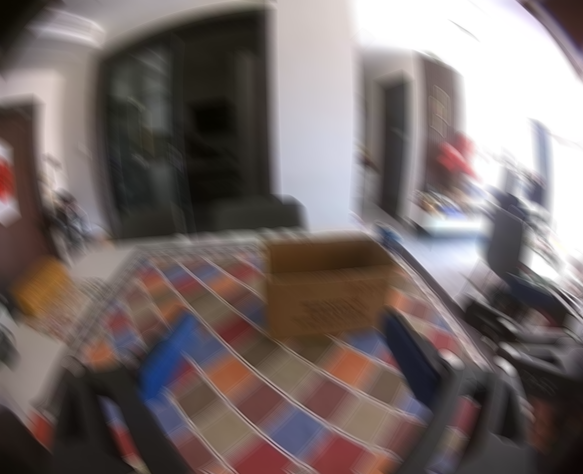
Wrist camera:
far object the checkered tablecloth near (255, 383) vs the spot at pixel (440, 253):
The spot at pixel (440, 253).
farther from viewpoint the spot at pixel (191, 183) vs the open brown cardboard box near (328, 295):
The spot at pixel (191, 183).
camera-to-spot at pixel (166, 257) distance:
69.9 cm.
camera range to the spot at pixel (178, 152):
141.1 cm.
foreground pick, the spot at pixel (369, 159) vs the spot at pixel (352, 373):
The spot at pixel (352, 373).
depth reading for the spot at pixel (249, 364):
35.3 cm.
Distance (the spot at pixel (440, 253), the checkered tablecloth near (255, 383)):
244.8 cm.
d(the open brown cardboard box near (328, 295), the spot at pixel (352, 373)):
14.6 cm.
